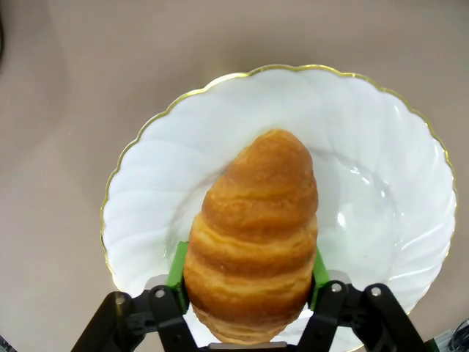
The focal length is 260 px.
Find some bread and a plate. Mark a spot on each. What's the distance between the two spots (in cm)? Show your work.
Bread: at (253, 235), depth ≈ 10.0 cm
Plate: at (381, 199), depth ≈ 12.3 cm
Gap across the image ≈ 7.0 cm
Depth gap = 12.3 - 10.0 = 2.3 cm
Distance = √(gap across the image² + depth gap²) = √(7.0² + 2.3²) = 7.4 cm
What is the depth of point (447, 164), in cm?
10.7
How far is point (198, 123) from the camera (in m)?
0.114
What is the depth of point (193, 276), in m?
0.110
